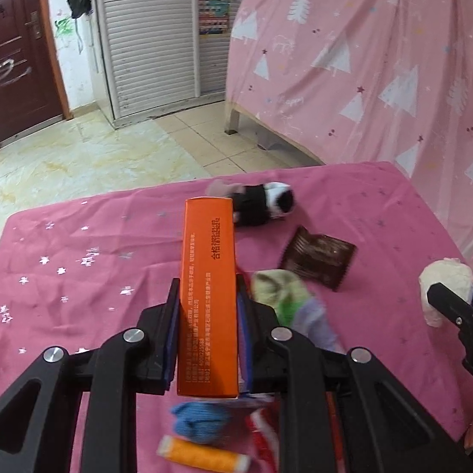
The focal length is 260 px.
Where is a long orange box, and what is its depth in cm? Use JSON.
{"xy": [208, 345], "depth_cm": 9.1}
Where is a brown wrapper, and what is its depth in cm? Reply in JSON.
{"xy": [323, 258], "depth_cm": 21.6}
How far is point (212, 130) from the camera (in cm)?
190.0
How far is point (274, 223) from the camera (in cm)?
27.1
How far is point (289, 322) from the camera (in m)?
0.16
